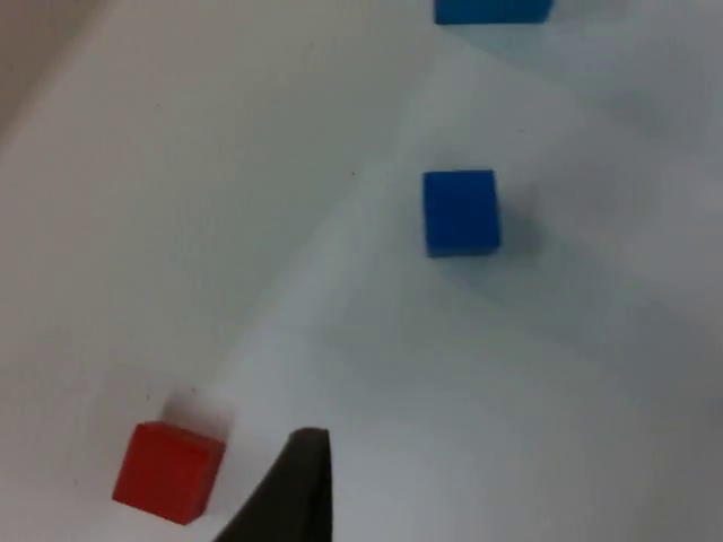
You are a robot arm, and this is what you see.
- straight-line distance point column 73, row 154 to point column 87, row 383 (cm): 10.1
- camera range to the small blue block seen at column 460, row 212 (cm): 27.0
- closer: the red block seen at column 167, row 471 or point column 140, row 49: red block seen at column 167, row 471
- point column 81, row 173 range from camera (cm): 30.3
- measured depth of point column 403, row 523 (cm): 27.8
